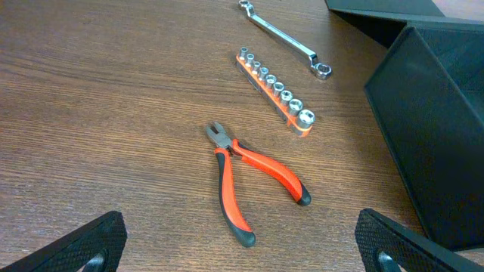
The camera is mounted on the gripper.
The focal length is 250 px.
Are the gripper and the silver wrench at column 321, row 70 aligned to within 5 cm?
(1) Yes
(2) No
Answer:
2
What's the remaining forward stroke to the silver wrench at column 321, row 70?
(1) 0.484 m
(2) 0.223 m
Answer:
2
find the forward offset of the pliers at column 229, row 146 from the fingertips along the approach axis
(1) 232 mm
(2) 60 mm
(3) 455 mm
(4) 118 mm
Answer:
4
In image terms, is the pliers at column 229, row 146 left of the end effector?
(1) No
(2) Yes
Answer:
2
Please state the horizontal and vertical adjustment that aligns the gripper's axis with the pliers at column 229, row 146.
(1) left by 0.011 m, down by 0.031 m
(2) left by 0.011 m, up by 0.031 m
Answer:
1
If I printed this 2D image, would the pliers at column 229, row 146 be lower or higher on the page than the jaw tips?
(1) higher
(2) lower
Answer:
1
